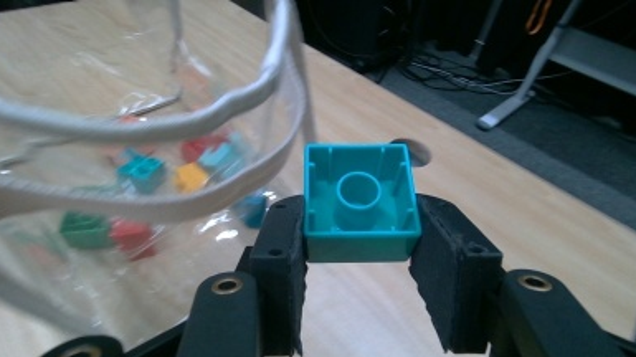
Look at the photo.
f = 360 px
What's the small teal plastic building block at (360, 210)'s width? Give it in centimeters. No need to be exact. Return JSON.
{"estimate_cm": 3}
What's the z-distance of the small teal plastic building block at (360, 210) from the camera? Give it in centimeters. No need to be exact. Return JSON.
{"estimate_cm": 9}
